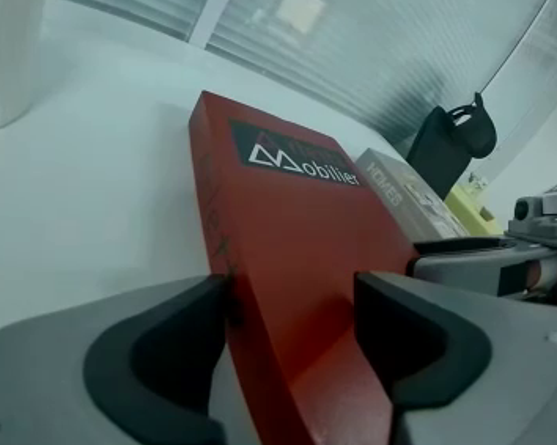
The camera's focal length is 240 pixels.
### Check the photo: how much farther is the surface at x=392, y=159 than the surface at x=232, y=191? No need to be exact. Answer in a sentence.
Compared with the surface at x=232, y=191, the surface at x=392, y=159 is farther from the lens by 25 cm.

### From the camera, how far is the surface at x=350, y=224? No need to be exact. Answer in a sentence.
As far as I can tell, the surface at x=350, y=224 is 14 cm from the camera.

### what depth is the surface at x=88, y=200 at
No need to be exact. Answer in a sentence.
The camera sees the surface at x=88, y=200 at a depth of 11 cm.

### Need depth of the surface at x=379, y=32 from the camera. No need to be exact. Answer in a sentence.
The range from the camera to the surface at x=379, y=32 is 43 cm.

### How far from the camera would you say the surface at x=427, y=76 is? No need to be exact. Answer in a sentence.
The camera depth at the surface at x=427, y=76 is 60 cm.

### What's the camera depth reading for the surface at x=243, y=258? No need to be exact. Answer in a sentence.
In this image, the depth of the surface at x=243, y=258 is roughly 10 cm.

